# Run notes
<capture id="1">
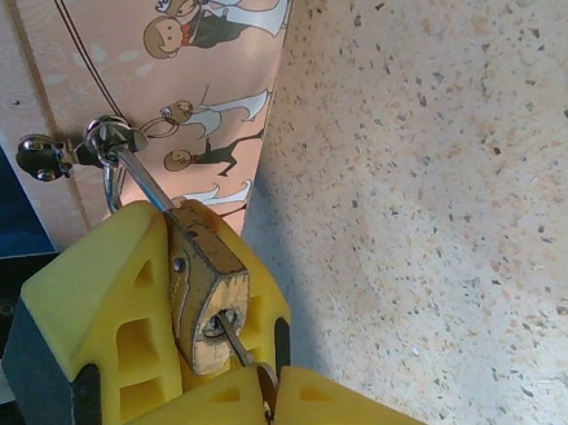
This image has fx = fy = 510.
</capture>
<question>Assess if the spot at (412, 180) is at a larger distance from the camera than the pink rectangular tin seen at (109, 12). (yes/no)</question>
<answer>yes</answer>
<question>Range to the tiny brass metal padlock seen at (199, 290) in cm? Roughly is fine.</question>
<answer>10 centimetres</answer>
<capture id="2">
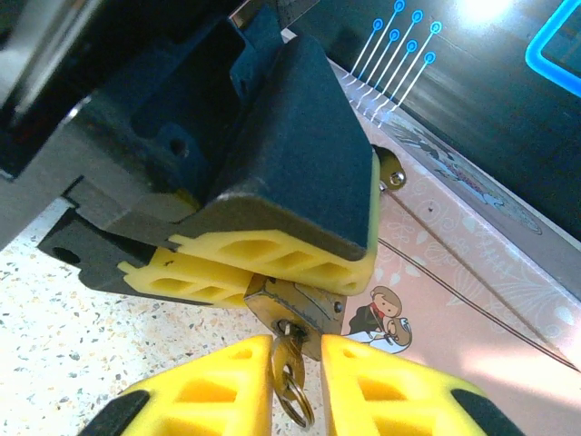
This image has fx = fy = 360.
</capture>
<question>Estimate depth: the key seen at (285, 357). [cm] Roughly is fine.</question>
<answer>9 centimetres</answer>
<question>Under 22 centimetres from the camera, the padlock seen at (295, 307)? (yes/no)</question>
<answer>yes</answer>
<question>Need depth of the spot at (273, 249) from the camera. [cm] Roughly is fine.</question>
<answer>7 centimetres</answer>
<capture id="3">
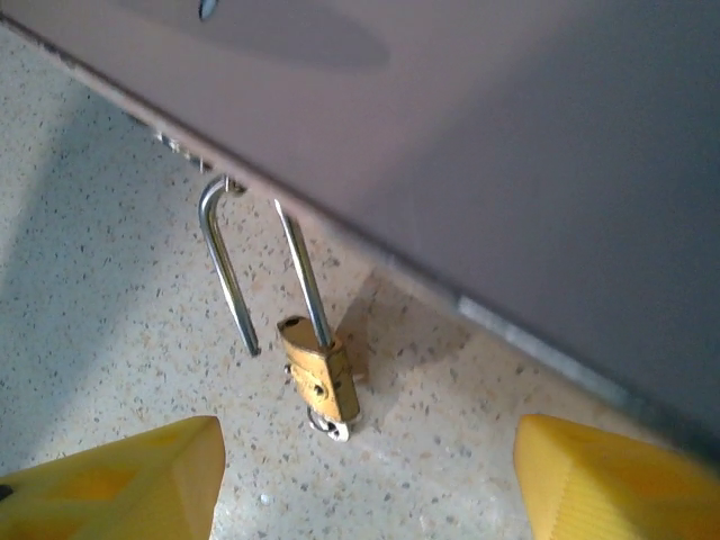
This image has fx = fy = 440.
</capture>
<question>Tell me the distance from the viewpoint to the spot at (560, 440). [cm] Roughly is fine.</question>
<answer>8 centimetres</answer>
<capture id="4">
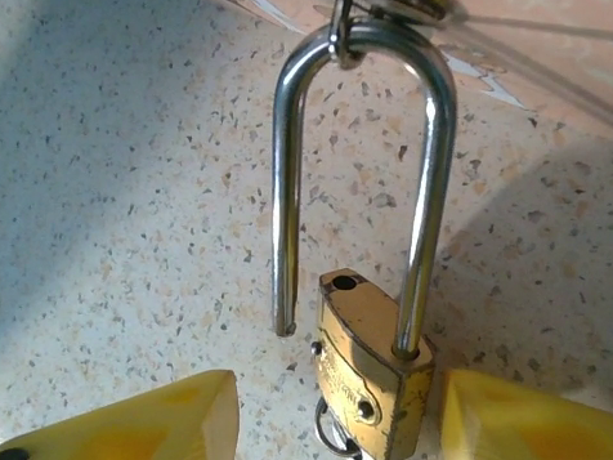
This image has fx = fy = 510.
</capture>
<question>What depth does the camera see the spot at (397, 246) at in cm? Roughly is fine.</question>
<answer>11 centimetres</answer>
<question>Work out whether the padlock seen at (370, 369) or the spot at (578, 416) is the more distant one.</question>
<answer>the padlock seen at (370, 369)</answer>
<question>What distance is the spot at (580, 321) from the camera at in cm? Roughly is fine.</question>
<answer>9 centimetres</answer>
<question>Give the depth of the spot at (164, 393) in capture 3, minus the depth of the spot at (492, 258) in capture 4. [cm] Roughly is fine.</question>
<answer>10 centimetres</answer>
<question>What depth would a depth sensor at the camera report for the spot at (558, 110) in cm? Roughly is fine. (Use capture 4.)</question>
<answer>9 centimetres</answer>
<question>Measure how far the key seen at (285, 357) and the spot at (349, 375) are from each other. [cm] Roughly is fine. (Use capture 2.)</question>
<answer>2 centimetres</answer>
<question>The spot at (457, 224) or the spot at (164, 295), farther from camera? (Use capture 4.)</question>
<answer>the spot at (164, 295)</answer>
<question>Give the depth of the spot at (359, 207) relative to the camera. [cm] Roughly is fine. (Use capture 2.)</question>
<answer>8 centimetres</answer>
